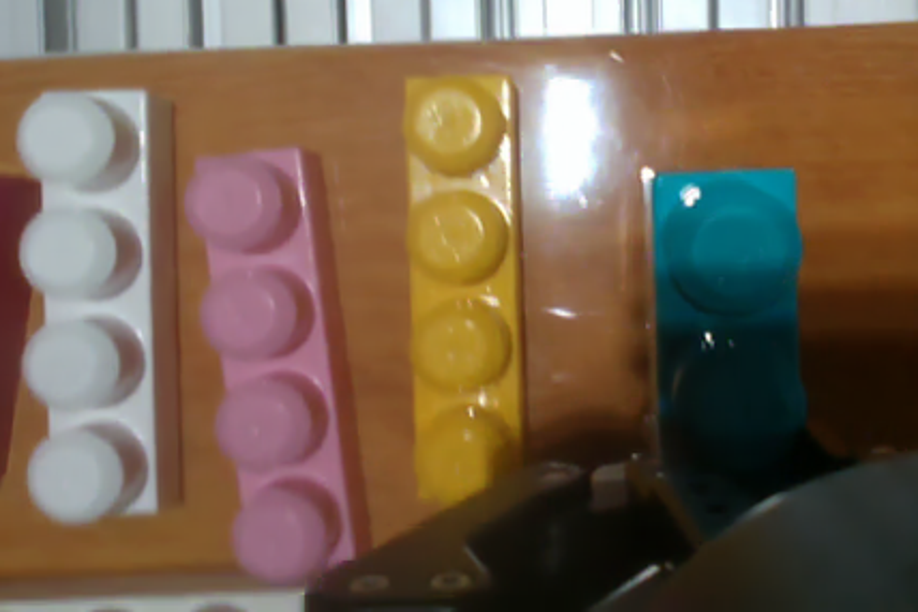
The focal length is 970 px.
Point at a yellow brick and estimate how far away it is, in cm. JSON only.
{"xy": [460, 108], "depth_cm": 26.2}
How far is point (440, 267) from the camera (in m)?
0.262
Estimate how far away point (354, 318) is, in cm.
30.1
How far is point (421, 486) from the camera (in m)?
0.269
